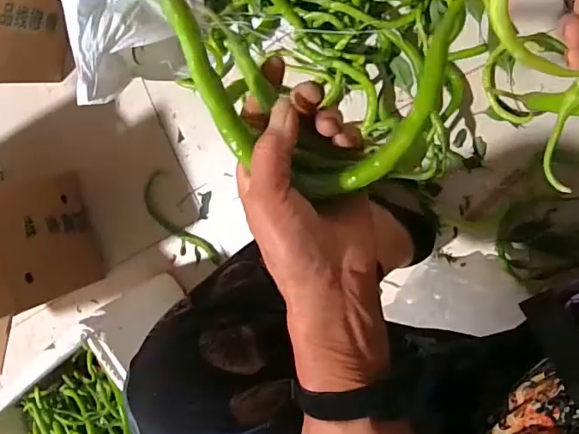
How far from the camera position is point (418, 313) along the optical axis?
642 mm

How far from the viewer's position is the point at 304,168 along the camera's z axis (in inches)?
12.37

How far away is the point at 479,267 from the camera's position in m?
0.69

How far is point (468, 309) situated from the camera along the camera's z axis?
616mm

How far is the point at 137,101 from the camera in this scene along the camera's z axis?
2.732ft

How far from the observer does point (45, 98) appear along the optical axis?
0.90 m

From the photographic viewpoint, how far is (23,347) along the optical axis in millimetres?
1134

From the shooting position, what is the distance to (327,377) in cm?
31.6
